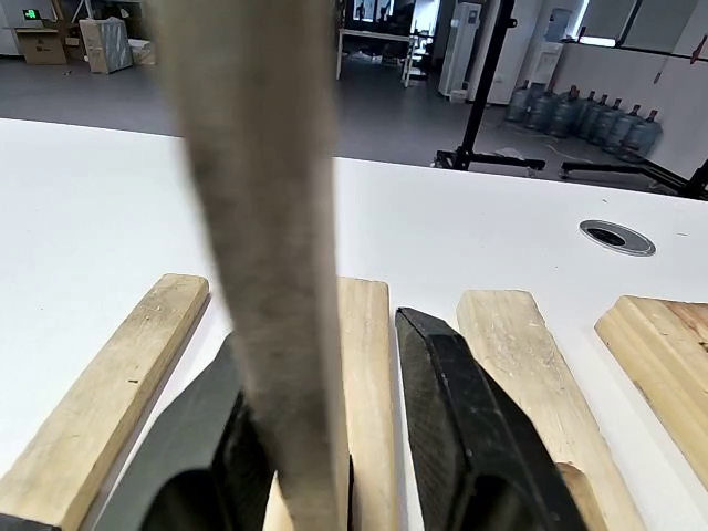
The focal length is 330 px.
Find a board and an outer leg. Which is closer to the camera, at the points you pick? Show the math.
Board: pixel (50, 487), depth ≈ 10.0 cm
Outer leg: pixel (259, 143), depth ≈ 3.6 cm
Compare the depths: 3.6 < 10.0
Closer to the camera: outer leg
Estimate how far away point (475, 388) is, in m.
0.063
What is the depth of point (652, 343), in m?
0.160
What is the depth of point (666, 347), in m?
0.154
